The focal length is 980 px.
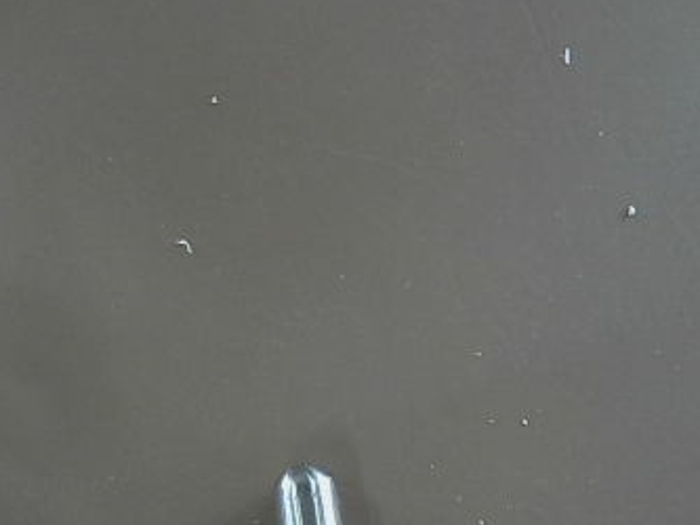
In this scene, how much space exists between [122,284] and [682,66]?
0.25 m

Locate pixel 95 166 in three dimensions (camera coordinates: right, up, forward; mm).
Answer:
(-102, 38, 397)

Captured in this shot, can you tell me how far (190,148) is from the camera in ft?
1.31

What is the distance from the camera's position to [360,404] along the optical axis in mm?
369

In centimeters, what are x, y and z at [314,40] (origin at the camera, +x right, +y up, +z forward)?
(-1.5, 9.2, 41.7)

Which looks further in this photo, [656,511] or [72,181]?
[72,181]

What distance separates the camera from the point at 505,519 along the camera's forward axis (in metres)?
0.36

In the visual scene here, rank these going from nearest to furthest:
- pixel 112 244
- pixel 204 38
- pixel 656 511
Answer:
1. pixel 656 511
2. pixel 112 244
3. pixel 204 38

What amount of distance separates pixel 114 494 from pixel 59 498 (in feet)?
0.07

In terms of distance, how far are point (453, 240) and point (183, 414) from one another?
4.94 inches

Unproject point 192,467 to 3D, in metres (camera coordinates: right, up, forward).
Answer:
(-0.059, -0.077, 0.360)

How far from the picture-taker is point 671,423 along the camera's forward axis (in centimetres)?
36.9

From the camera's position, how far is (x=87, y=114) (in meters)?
0.40

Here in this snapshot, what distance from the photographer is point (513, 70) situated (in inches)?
16.32

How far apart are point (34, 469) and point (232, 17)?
20.1 cm

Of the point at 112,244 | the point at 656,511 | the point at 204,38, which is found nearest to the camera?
the point at 656,511

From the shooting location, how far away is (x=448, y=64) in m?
0.41

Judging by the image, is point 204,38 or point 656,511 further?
point 204,38

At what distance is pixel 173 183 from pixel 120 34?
0.07 meters

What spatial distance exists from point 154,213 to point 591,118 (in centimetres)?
18.2

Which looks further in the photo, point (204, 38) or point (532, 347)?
point (204, 38)

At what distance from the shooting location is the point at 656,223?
0.39 metres

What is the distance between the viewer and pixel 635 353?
377 mm
